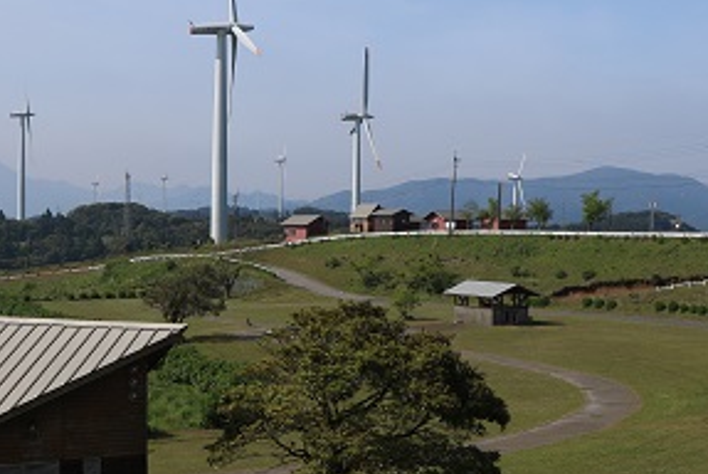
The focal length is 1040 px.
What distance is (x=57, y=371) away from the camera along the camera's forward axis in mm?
28721

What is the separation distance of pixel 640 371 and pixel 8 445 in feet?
151

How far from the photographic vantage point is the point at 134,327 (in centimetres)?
3003

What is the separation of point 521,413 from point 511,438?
20.6ft

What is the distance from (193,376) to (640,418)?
27.2 metres

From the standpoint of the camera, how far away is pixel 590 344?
76132 millimetres

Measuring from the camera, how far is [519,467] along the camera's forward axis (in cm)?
4123

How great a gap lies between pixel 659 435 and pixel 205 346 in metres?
38.5

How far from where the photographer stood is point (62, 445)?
94.2 feet

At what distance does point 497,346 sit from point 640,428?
2850 centimetres

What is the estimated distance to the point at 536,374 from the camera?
65.2 metres

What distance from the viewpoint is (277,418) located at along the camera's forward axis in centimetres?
2546

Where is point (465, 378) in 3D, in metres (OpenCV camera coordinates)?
(2.84, 3.62, 26.19)

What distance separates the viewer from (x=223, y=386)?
60.0m

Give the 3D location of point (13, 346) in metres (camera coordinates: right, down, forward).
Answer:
(-9.83, 3.20, 30.32)

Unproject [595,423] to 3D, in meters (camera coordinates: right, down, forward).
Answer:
(11.95, 9.21, 50.44)

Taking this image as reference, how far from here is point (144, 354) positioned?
29051mm

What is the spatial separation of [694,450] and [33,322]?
27380mm
